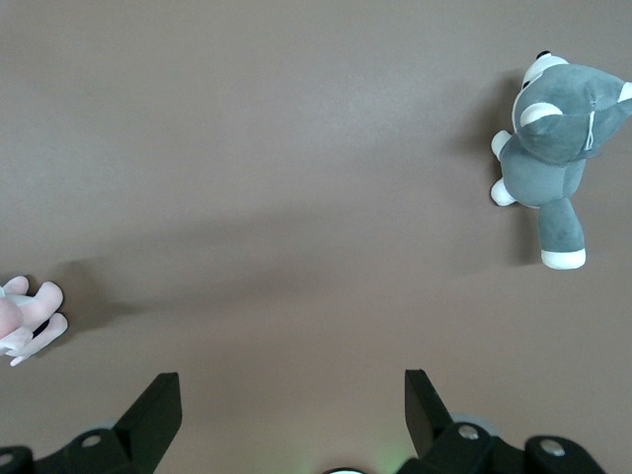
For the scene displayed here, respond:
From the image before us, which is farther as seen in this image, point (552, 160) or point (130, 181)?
point (130, 181)

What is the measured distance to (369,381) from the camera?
0.656 metres

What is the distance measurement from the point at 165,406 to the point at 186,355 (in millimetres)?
557

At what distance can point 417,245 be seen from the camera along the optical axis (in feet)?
1.988

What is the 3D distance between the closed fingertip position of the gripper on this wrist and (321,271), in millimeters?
452

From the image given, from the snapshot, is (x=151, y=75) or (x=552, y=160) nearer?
(x=552, y=160)

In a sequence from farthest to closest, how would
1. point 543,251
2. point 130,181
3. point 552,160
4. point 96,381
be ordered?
point 96,381, point 130,181, point 543,251, point 552,160

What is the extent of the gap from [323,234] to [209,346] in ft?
0.887

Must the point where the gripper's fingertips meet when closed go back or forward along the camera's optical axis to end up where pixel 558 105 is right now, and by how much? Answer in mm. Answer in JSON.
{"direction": "forward", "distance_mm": 256}

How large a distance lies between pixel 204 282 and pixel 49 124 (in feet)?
1.088

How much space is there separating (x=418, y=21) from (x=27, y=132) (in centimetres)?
60.1

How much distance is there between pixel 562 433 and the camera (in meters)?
0.675

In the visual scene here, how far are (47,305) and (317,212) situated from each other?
1.452 ft

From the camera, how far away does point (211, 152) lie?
57.7cm

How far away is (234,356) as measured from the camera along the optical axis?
646 millimetres

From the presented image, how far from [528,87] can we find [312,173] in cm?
30.3

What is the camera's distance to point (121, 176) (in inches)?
23.03

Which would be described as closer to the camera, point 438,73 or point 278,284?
point 438,73

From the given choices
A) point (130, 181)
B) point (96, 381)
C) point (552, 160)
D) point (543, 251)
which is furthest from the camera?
point (96, 381)

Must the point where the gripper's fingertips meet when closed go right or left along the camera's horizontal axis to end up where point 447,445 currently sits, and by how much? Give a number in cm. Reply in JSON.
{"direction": "right", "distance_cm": 4.5}

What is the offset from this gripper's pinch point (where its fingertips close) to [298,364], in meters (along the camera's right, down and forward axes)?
(-0.022, 0.155, 0.486)

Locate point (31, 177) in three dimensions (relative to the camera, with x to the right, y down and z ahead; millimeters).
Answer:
(-444, -95, 585)

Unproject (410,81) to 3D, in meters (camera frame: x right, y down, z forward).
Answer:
(0.134, -0.229, 0.555)

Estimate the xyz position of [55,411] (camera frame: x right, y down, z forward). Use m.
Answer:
(-0.463, 0.305, 0.668)

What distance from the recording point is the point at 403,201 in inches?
23.32

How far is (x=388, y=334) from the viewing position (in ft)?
2.091

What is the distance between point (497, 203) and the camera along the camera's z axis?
59.2cm
